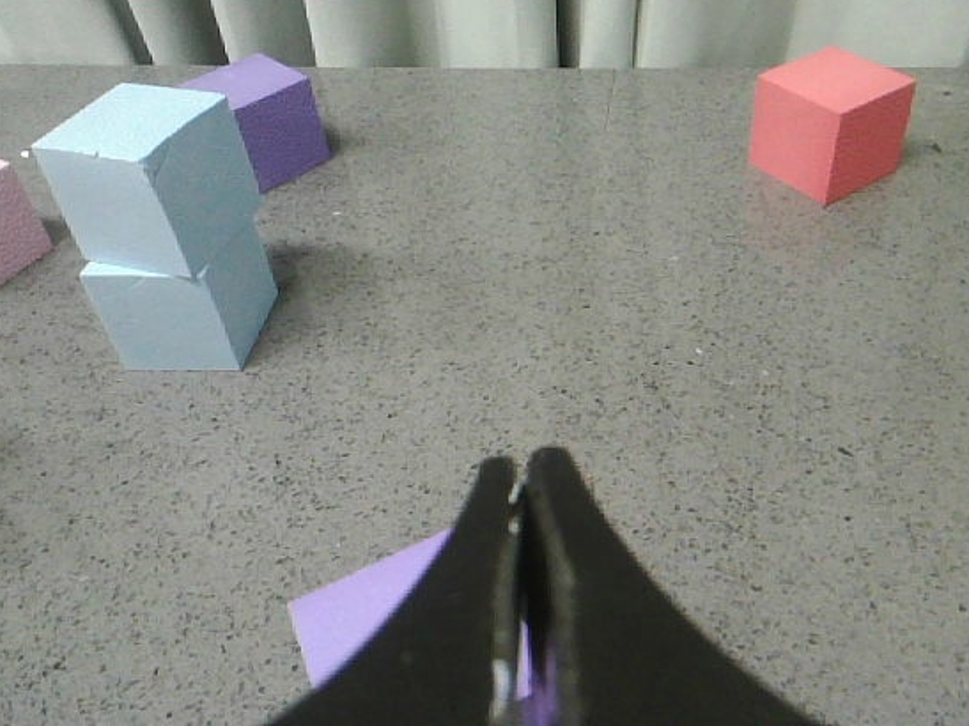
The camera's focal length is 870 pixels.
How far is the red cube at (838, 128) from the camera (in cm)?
49.6
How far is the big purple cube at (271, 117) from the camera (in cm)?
53.8
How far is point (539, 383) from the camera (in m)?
0.408
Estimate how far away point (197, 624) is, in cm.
32.7
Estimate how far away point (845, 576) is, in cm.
32.2
